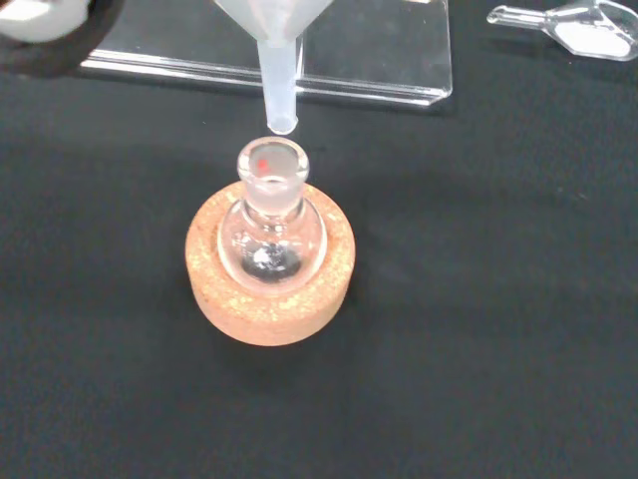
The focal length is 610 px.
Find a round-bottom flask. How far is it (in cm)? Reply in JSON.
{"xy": [271, 237], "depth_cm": 25.6}
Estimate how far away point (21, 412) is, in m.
0.262
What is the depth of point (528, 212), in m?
0.339
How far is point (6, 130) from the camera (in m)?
0.332
